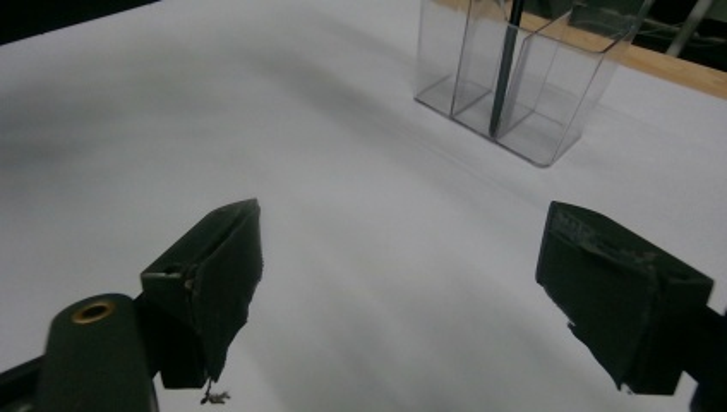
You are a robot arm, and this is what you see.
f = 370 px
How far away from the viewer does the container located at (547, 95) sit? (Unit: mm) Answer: around 231 mm
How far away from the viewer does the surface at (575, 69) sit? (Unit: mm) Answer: around 210 mm
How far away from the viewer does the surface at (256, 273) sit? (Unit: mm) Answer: around 91 mm
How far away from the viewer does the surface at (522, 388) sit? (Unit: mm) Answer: around 170 mm
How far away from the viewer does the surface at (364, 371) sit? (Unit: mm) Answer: around 177 mm
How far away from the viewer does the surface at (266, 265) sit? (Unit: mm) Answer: around 218 mm
